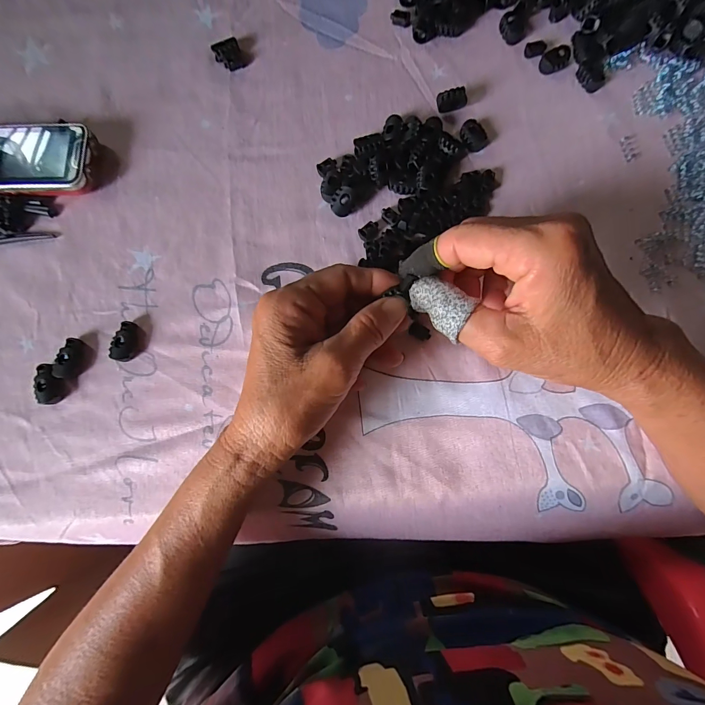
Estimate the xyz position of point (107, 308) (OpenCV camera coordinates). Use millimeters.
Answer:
(-182, -33, 269)

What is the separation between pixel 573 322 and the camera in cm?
17.2

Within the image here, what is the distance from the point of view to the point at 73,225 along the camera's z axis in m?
0.281

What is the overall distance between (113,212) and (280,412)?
0.751ft

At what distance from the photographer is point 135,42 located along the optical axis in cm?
30.5

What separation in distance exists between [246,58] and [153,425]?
0.302 m

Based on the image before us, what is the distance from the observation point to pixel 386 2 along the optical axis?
0.985 ft

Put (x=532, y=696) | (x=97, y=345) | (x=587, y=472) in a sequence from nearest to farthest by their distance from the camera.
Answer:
(x=532, y=696)
(x=587, y=472)
(x=97, y=345)

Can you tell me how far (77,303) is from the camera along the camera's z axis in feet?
0.887

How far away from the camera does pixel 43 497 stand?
246mm

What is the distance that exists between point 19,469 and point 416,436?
27.5cm

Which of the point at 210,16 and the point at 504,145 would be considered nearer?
the point at 504,145

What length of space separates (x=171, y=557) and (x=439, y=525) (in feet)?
0.550

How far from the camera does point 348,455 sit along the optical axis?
245mm

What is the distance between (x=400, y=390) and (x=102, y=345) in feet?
0.718

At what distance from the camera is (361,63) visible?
0.295 m

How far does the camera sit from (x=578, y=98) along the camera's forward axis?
281mm

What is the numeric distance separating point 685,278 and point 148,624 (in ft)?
1.286

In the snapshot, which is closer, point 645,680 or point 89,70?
point 645,680

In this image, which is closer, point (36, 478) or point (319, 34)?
point (36, 478)

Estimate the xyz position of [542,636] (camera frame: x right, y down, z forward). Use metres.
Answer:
(0.109, 0.163, 0.207)

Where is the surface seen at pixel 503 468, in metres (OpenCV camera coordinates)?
(0.100, 0.077, 0.239)

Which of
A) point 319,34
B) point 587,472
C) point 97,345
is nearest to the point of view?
point 587,472
